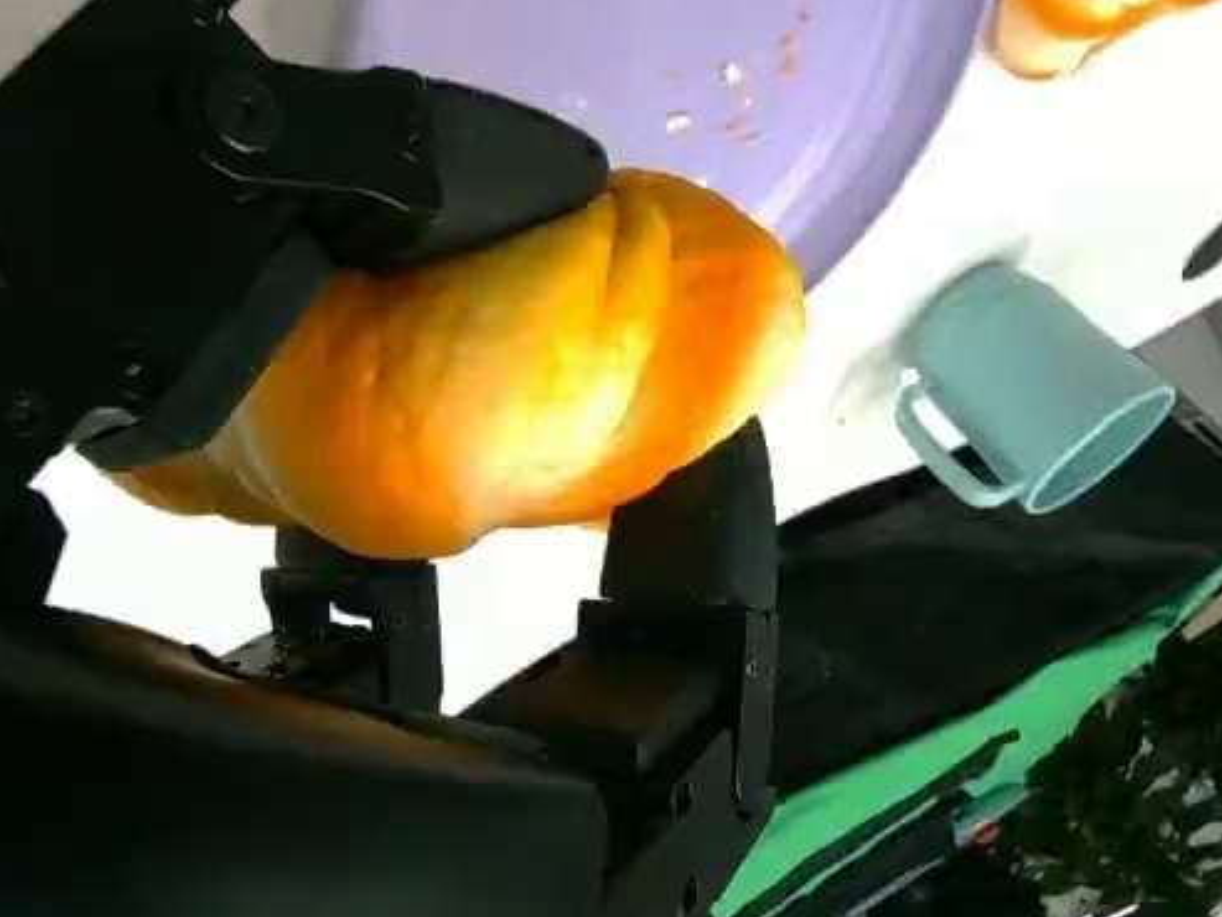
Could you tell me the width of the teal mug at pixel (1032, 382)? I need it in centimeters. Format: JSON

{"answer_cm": 11.2}

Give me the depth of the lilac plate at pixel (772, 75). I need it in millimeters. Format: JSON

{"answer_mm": 270}

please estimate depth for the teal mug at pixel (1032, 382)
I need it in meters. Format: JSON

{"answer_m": 0.406}

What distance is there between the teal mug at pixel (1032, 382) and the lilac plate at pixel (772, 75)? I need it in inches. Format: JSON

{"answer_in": 7.8}

